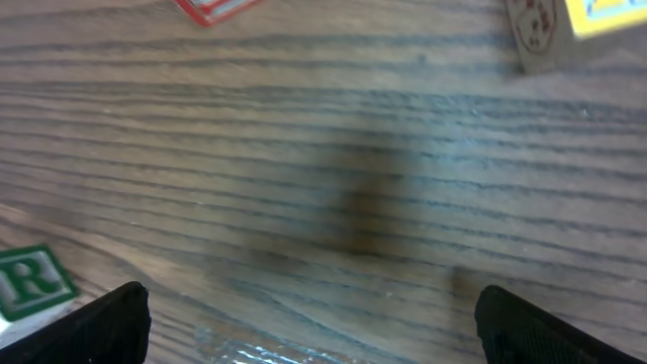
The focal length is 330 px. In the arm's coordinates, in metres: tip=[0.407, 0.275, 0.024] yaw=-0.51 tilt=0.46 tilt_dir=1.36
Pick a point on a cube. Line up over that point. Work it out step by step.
Cube: pixel (38, 293)
Spot straight below the gripper: (332, 272)
Offset right in the image ≈ -0.116 m
Offset up in the image ≈ -0.010 m
Image right, in the arm's axes = (cos(yaw), sin(yaw)) = (cos(-0.51), sin(-0.51)) = (0.873, -0.488)
Image up, in the arm's axes = (-sin(yaw), cos(yaw)) = (0.488, 0.873)
Move = offset right · image right + offset up · image up = -0.116 · (0.873, -0.488) + (-0.010) · (0.488, 0.873) = (-0.106, 0.048) m
Target = tip + move = (0.407, 0.275) + (-0.106, 0.048) = (0.301, 0.323) m
Distance to move = √((-0.106)² + 0.048²) = 0.116 m
Lined up before moving (within 0.02 m)? 0.116 ≥ 0.02, so no
